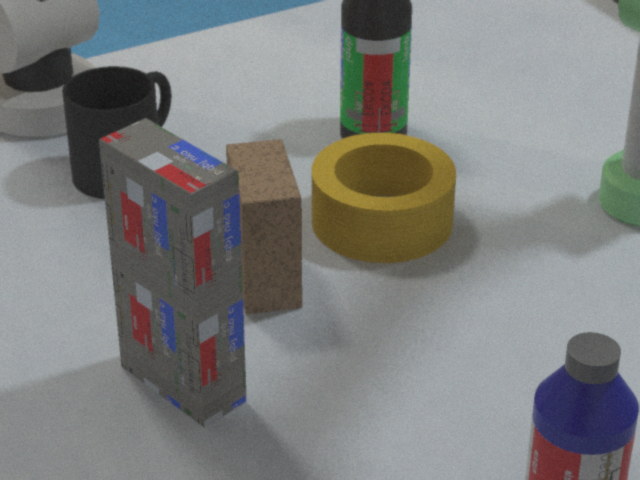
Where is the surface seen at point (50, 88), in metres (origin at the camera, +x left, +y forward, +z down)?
(0.230, 1.251, -0.129)

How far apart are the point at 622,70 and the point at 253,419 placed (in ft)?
1.90

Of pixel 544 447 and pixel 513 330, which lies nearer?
pixel 544 447

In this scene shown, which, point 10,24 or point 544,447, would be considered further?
point 10,24

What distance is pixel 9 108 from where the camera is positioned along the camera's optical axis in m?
1.24

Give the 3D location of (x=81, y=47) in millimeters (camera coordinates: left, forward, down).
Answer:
(435, 2678, -351)

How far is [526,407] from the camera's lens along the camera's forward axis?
0.97 m

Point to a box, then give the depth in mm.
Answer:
(268, 226), 1014 mm

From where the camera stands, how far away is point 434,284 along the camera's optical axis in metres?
1.08

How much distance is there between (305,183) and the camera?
1197mm

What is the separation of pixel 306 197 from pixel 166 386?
264 mm

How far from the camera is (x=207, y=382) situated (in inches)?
36.90

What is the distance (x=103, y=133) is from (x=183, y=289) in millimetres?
278

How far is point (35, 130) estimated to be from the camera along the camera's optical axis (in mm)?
1245

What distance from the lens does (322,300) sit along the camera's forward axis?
106.8 cm

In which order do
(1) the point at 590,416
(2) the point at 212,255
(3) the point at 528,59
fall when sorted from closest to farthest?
1. (1) the point at 590,416
2. (2) the point at 212,255
3. (3) the point at 528,59

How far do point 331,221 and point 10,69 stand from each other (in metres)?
0.31

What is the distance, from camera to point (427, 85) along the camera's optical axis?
133.2cm
